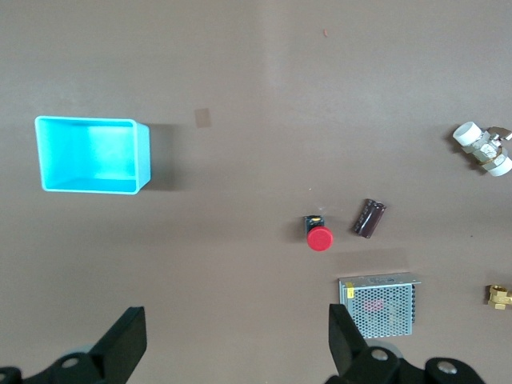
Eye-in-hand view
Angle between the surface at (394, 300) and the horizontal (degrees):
2
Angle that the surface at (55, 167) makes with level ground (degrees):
85
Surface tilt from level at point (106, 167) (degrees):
3
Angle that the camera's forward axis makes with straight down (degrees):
11
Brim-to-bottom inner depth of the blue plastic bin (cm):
7
